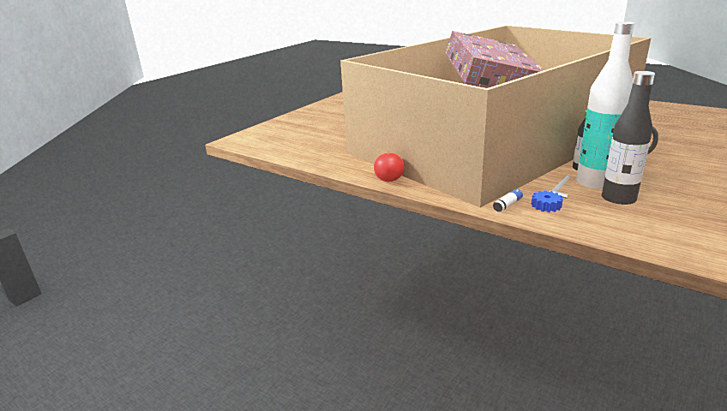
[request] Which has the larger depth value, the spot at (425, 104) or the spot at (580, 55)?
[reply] That would be the spot at (580, 55).
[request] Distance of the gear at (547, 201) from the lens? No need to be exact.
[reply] Estimated at 897 mm.
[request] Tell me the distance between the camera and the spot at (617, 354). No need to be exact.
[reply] Looks like 1498 mm.
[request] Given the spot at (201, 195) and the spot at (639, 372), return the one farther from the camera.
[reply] The spot at (201, 195) is deeper.
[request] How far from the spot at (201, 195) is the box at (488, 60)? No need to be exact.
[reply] Straight line: 1996 mm.
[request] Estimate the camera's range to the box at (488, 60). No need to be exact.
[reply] Depth: 983 mm.
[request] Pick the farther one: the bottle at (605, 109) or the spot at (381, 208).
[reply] The spot at (381, 208), I'd say.
